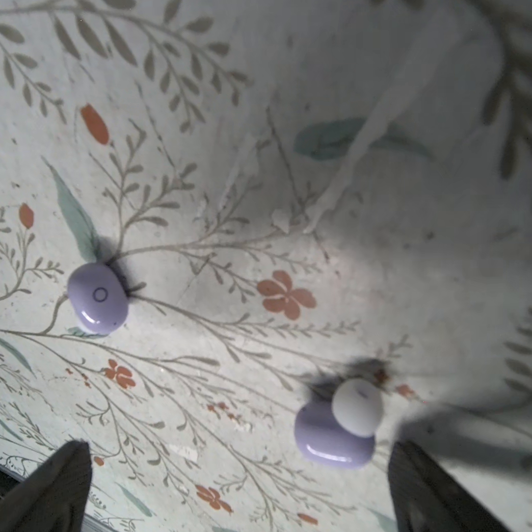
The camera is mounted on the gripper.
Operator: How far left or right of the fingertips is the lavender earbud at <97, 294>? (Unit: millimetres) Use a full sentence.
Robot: The sideways correction needed to align the end effector with the lavender earbud at <97, 294> is 44 mm to the left.
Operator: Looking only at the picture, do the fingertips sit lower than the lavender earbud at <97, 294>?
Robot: Yes.
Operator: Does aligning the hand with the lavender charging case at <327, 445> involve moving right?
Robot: yes
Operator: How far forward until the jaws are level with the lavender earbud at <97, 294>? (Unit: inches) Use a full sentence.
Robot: In the pointing direction, the distance still to close between the jaws and the lavender earbud at <97, 294> is 1 in.
